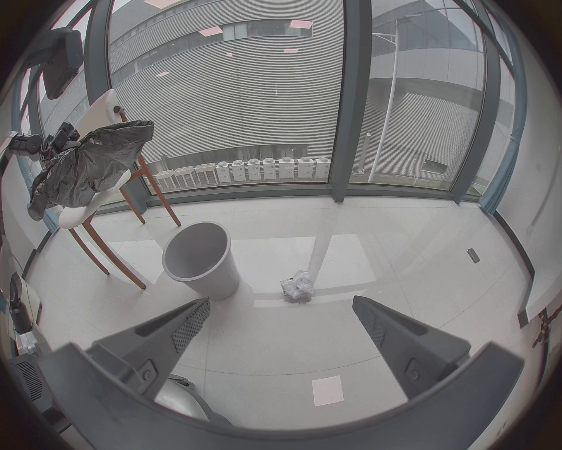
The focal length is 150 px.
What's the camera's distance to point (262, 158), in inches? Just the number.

35.7

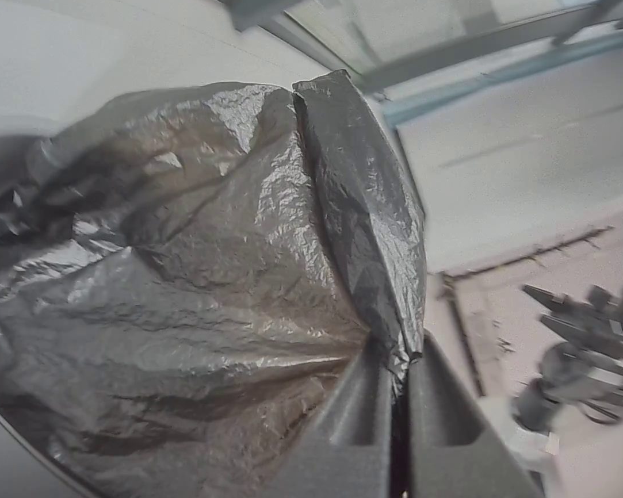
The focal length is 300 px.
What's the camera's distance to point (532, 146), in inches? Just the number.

93.3

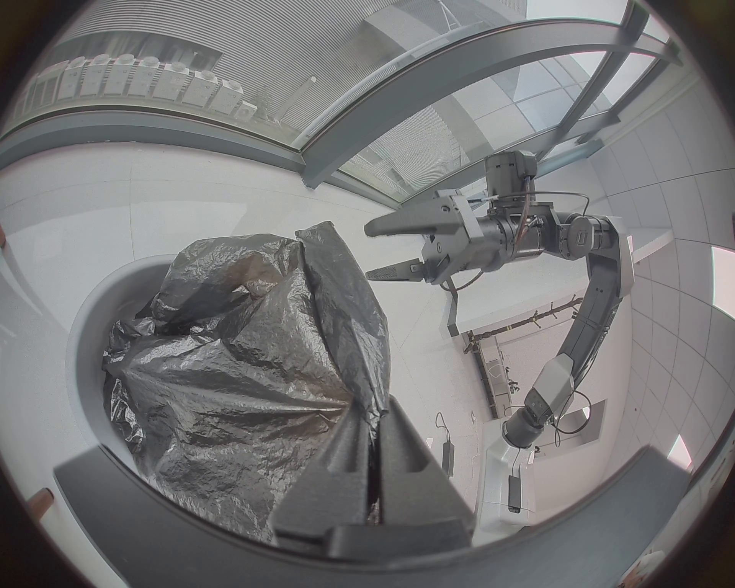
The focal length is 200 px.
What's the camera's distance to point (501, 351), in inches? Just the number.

115.5

